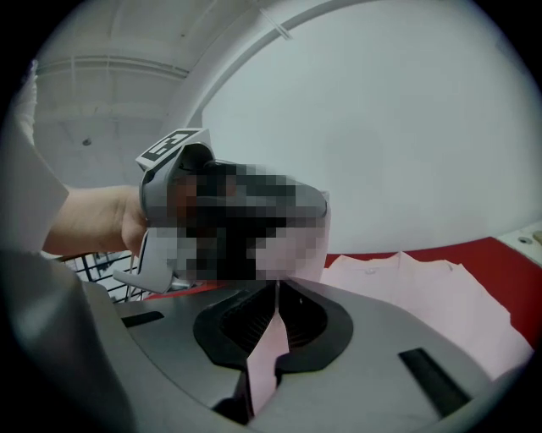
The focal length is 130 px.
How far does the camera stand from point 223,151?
2.673 ft

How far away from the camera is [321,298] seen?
0.069 metres

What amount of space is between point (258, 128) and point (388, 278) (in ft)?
2.692

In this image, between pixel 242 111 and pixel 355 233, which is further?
pixel 242 111

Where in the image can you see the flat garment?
[423, 291]

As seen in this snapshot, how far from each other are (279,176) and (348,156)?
0.303m

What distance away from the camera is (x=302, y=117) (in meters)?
0.466

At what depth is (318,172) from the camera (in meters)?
0.476

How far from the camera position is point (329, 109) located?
0.397 metres

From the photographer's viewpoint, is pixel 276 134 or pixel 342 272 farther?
pixel 276 134

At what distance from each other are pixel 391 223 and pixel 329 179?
0.904ft

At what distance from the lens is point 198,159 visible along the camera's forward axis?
91 millimetres

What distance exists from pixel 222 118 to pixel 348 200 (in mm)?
1015

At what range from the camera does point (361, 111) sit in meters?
0.333

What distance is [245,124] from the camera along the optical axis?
26.10 inches

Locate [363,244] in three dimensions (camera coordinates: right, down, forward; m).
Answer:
(0.322, 0.113, 0.414)

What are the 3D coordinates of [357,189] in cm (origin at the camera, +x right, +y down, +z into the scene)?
(28.6, -9.0, 40.3)

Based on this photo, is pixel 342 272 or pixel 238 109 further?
pixel 238 109
